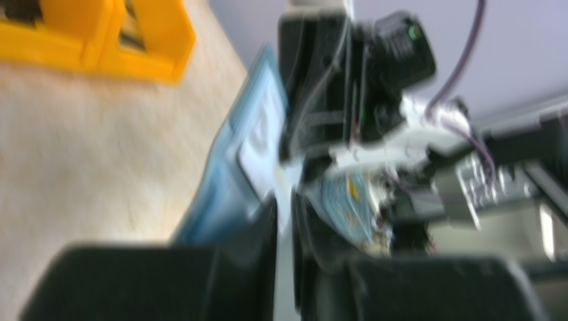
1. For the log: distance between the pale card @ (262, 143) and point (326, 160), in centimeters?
roughly 32.2 cm
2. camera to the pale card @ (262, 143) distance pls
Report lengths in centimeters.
roughly 15.0 cm
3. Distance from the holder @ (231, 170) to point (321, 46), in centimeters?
roughly 13.4 cm
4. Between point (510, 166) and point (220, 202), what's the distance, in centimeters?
roughly 98.0 cm
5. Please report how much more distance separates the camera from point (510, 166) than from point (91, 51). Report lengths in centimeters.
roughly 56.6 cm
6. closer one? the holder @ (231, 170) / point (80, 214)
the holder @ (231, 170)
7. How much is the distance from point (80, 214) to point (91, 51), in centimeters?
roughly 14.9 cm
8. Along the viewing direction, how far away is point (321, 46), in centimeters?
roughly 21.1 cm
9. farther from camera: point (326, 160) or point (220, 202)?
point (326, 160)
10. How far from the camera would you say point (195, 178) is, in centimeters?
roughly 40.7 cm
